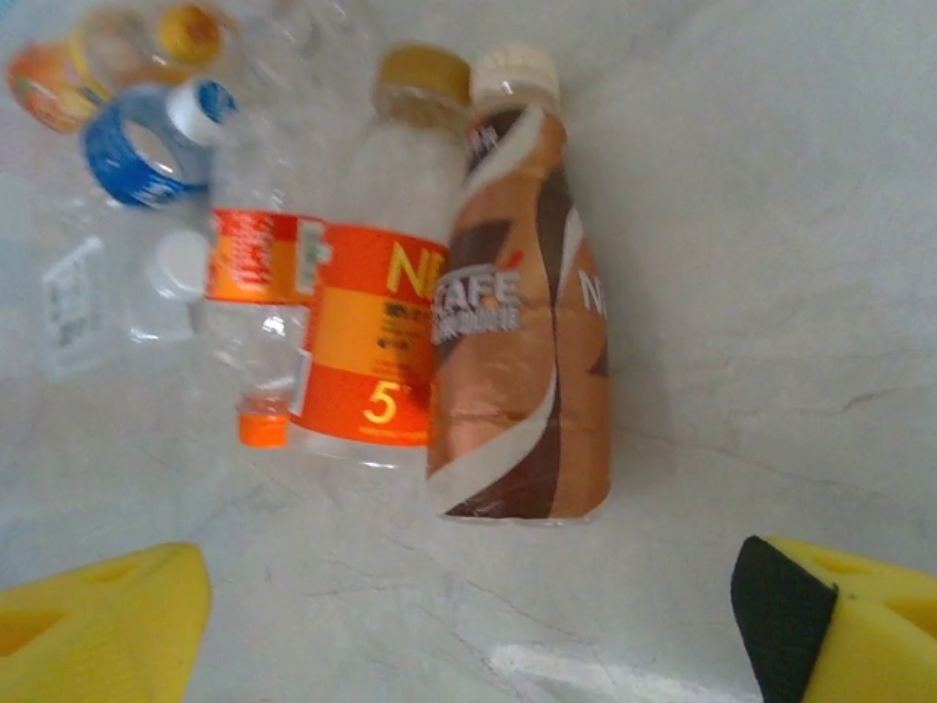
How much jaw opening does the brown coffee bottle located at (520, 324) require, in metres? About 0.052 m.
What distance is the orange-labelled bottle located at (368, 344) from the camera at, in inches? It's roughly 7.9 in from the lens.
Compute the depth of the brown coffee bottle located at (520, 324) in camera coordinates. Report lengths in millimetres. I'd estimate 167 mm.
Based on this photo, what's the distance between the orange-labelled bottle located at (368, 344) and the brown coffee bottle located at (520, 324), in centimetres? approx 6.1 cm
